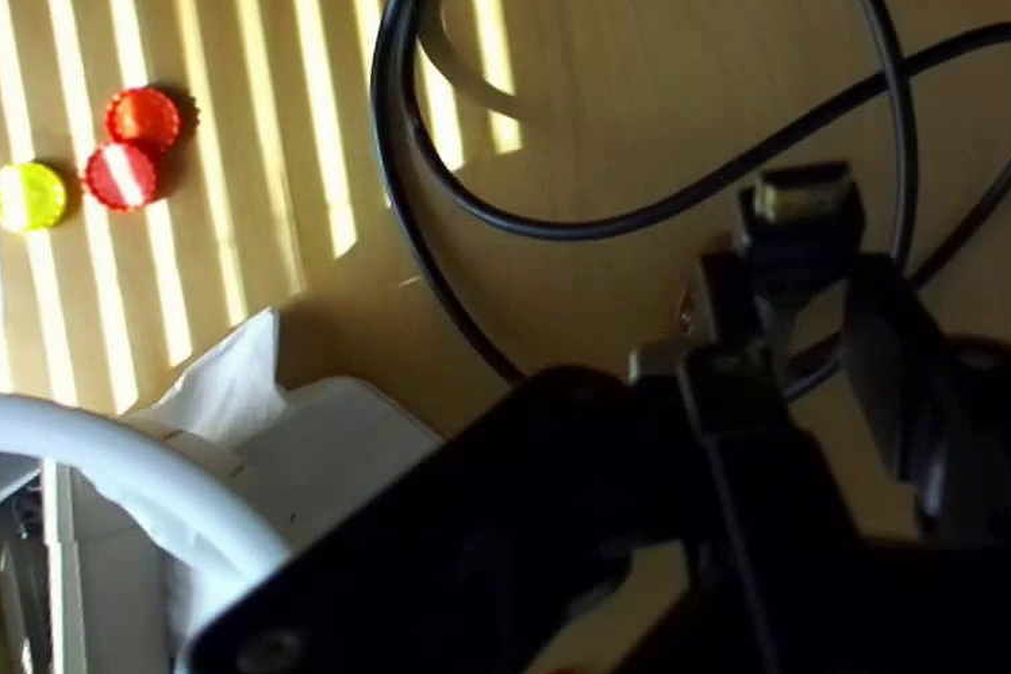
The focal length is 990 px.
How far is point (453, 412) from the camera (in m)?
0.466
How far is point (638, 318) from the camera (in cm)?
47.0
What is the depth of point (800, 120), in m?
0.466
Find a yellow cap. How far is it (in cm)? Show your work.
Pixel: (29, 197)
Edge pixels: (28, 162), (28, 231)
Apparent size = 231 − 162 = 69 px
Real size ≈ 3.1 cm
Distance = focal length × real size / apparent size = 990 × 3.1 / 69 = 44.5 cm
